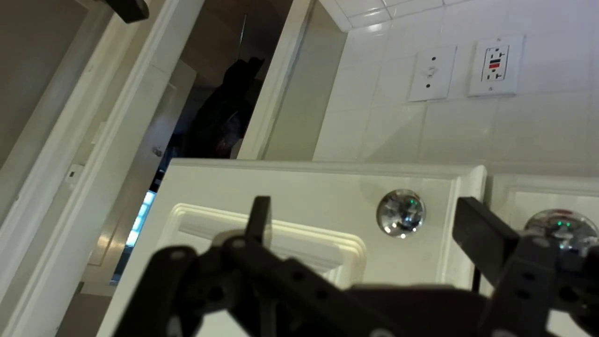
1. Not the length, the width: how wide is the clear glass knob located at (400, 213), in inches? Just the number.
1.1
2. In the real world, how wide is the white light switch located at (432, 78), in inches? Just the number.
2.8
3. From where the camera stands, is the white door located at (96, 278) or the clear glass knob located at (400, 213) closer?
clear glass knob
